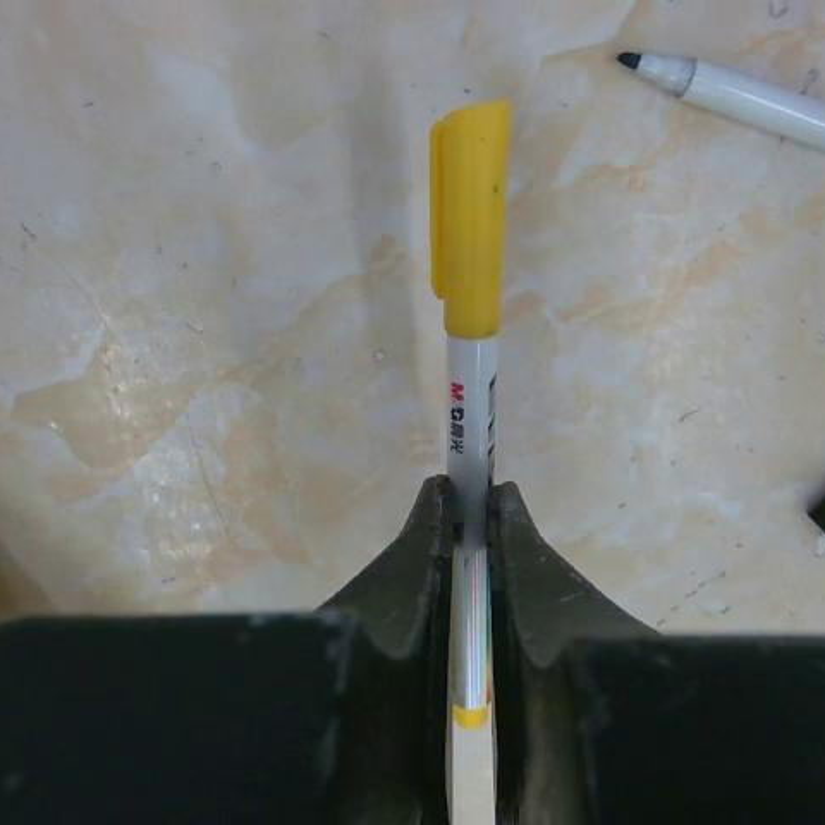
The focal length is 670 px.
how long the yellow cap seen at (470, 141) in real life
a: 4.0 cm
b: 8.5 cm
a
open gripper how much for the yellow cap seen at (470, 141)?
1.3 cm
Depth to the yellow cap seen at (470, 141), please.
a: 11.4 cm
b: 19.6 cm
a
